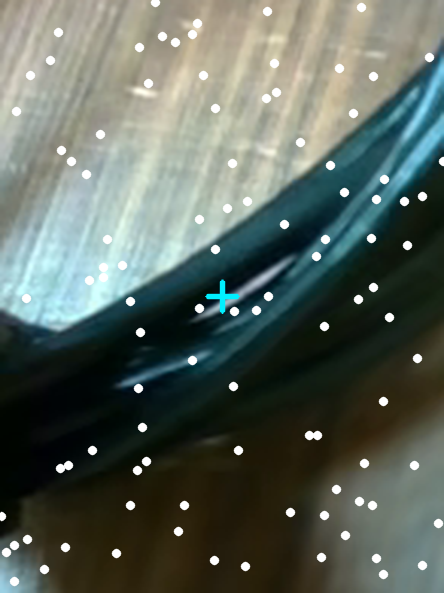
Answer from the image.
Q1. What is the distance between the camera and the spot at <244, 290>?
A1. 94mm

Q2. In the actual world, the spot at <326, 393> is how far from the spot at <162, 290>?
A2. 18mm

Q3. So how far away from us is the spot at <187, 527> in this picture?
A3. 97mm

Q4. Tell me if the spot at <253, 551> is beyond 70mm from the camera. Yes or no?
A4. yes

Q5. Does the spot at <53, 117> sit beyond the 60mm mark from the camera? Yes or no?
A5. yes

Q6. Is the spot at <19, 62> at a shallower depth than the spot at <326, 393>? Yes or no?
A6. no

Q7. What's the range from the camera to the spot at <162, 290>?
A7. 95mm

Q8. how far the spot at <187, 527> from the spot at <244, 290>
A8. 24mm

